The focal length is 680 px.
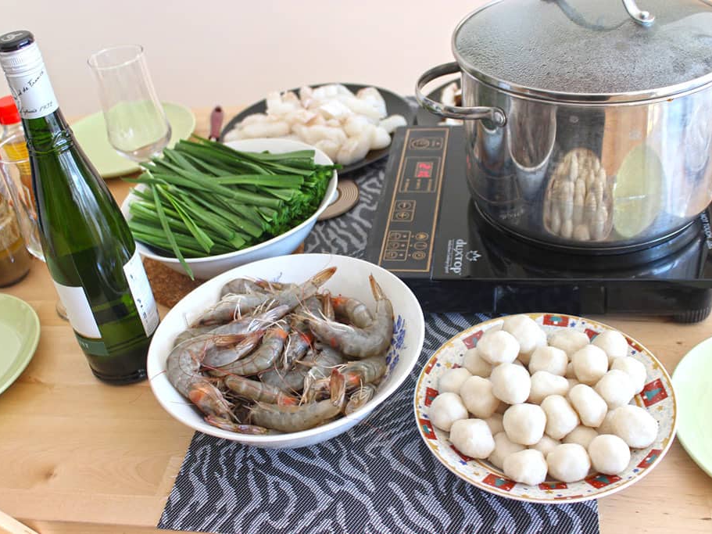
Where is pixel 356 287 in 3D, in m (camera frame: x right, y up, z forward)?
(0.00, -0.03, 0.94)

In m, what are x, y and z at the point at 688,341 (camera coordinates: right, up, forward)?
(0.44, -0.10, 0.89)

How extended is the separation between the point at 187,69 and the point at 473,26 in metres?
2.17

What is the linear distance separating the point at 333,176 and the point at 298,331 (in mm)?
391

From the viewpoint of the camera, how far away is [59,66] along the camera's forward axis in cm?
292

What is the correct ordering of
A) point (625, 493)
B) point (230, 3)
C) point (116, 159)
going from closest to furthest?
point (625, 493)
point (116, 159)
point (230, 3)

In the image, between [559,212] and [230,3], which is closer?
[559,212]

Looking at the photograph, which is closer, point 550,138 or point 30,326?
point 550,138

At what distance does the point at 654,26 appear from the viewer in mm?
835

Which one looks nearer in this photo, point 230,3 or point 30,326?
point 30,326

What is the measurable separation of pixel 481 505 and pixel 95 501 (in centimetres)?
45

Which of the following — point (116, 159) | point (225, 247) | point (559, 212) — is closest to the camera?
point (559, 212)

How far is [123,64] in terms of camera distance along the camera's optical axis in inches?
49.1

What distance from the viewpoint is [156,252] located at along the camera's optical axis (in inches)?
41.8

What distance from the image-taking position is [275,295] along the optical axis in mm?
921

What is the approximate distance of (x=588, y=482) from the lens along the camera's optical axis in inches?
26.6

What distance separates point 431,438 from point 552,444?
0.41ft

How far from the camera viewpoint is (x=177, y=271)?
1120 millimetres

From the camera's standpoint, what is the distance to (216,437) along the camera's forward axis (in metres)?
0.85

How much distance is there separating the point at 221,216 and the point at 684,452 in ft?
2.35

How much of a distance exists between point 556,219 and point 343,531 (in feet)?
1.50

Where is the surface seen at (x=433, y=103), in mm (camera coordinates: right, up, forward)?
(100, 212, 880)

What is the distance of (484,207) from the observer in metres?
0.97
